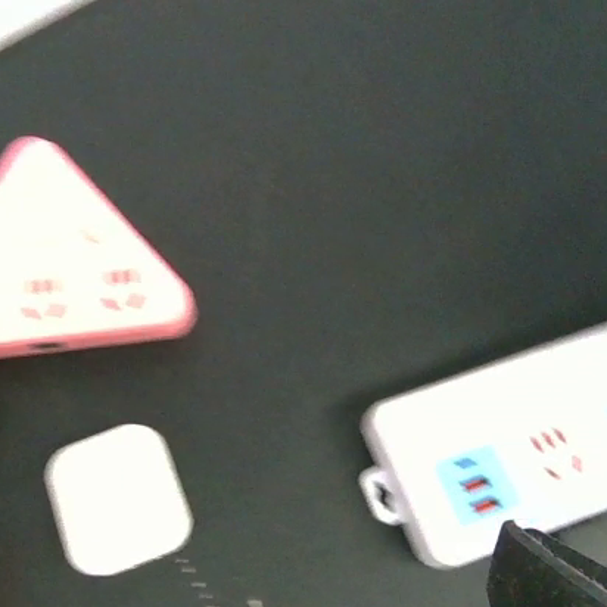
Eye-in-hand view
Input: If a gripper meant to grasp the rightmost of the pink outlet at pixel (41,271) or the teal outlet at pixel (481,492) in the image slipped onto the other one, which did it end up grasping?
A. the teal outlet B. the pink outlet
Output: B. the pink outlet
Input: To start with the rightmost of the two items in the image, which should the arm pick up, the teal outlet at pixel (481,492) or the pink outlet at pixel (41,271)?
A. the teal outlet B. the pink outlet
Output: A. the teal outlet
